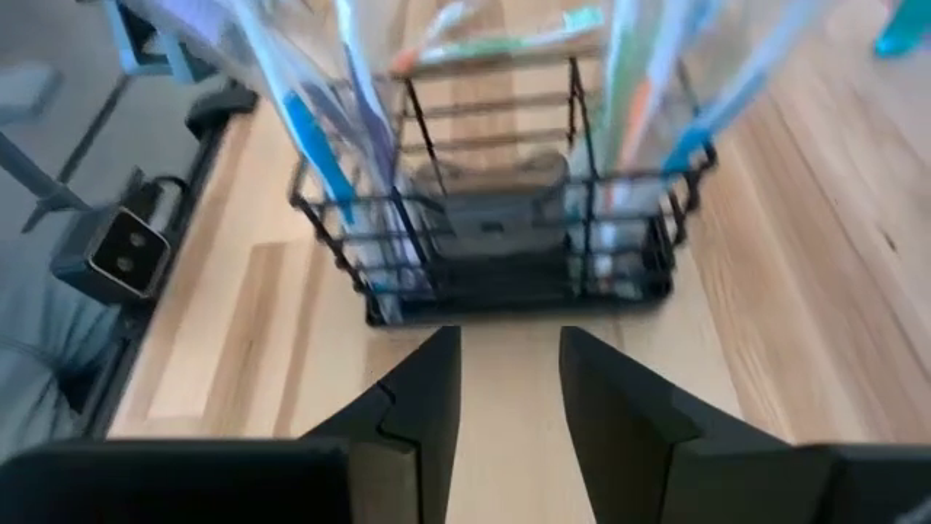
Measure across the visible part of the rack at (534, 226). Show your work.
Actual size ≈ 15.0 cm
Edges: (291, 200), (705, 174)
Size in the image = sqrt((705 - 291)^2 + (200 - 174)^2) = 415 px
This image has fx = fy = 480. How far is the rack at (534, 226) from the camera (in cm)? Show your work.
Distance = focal length * actual size / size in the image = 480 * 15.0 / 415 = 17.3 cm
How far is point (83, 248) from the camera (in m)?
0.25
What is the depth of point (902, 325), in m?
0.21
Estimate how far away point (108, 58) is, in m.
2.21
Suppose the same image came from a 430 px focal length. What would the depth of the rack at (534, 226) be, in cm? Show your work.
Distance = focal length * actual size / size in the image = 430 * 15.0 / 415 = 15.5 cm
